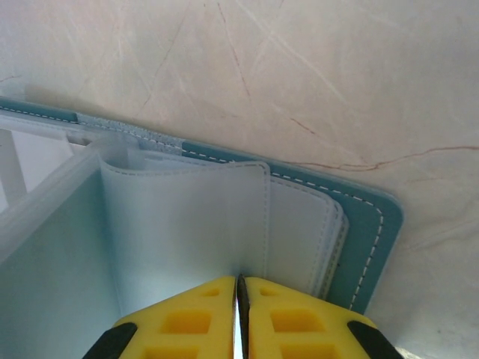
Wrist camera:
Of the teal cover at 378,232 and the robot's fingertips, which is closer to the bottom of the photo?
the robot's fingertips
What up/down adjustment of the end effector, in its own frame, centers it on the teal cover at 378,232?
up by 0.033 meters
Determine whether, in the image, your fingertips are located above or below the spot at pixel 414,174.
below
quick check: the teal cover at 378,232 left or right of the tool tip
right
